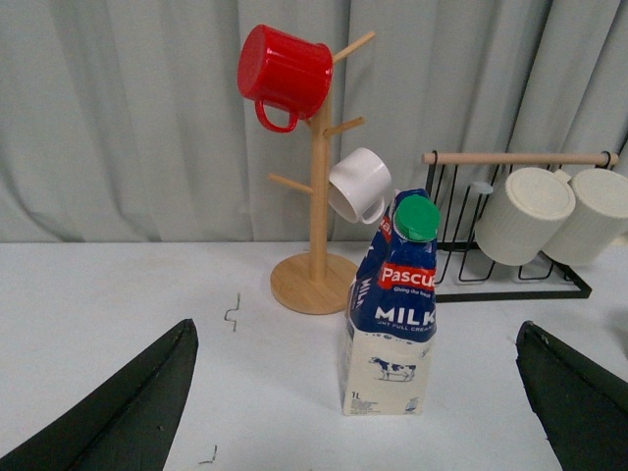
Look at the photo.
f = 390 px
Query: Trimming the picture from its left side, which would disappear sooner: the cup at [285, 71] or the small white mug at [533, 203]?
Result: the cup
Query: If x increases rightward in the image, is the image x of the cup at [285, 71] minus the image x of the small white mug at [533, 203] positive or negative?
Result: negative
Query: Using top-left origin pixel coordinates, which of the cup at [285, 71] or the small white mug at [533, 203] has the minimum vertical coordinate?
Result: the cup
